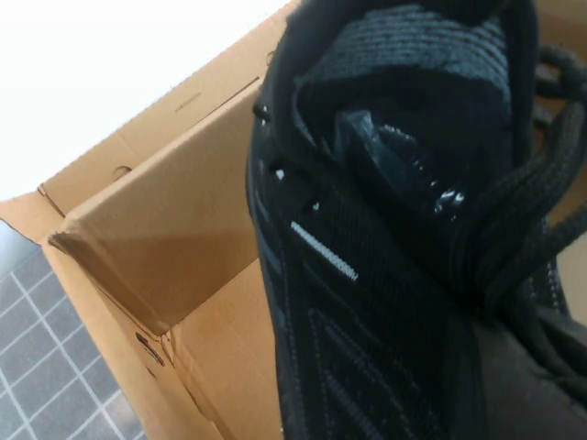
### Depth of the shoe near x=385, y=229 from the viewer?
approx. 0.118 m

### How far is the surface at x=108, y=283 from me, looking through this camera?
approx. 0.356 m

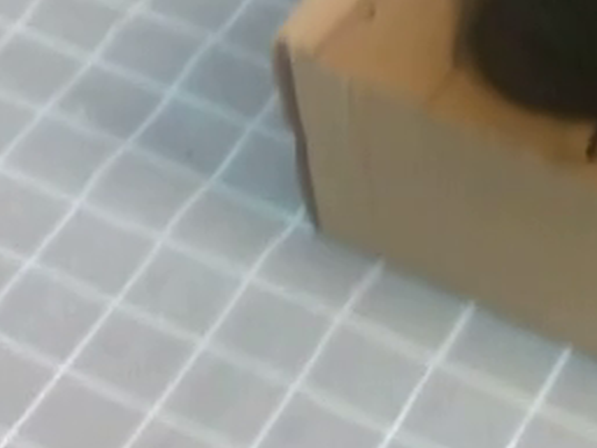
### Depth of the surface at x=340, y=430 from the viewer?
approx. 0.588 m

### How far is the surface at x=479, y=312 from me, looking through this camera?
approx. 0.615 m

